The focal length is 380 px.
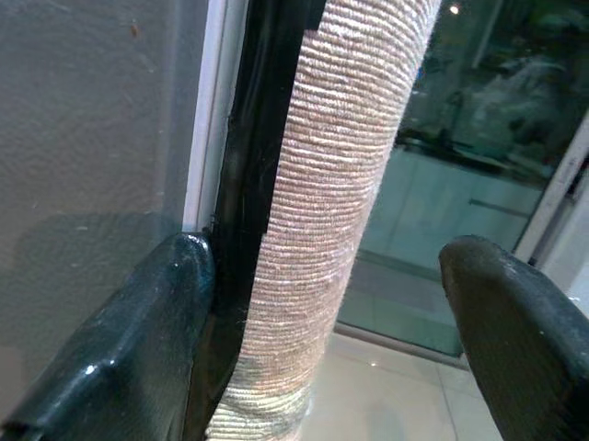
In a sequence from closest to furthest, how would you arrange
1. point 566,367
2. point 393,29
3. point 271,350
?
point 566,367 < point 393,29 < point 271,350

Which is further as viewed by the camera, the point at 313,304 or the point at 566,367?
the point at 313,304

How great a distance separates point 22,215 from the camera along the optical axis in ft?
0.33

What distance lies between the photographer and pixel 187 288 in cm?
8.1

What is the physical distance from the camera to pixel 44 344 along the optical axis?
0.11 meters

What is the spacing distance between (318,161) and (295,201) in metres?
0.01

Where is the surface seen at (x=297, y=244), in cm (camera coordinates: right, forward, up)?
(0.0, 9.7, -0.6)

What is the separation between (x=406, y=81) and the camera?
0.298 feet

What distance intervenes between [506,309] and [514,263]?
13mm

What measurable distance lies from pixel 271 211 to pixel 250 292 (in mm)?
21

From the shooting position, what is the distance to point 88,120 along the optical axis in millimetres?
90

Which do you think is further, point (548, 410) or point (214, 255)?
point (214, 255)

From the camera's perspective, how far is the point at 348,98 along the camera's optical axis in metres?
0.08

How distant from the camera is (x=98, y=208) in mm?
100

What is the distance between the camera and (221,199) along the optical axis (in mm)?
88

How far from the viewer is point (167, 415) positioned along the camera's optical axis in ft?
0.24

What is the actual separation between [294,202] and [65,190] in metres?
0.06

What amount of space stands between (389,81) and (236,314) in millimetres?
67

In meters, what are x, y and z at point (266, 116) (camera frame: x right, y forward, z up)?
(-0.007, 0.080, 0.022)

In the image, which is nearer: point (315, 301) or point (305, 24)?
point (305, 24)

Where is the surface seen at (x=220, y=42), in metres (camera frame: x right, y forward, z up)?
(-0.016, 0.078, 0.037)

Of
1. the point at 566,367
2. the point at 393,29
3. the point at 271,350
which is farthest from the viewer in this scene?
the point at 271,350
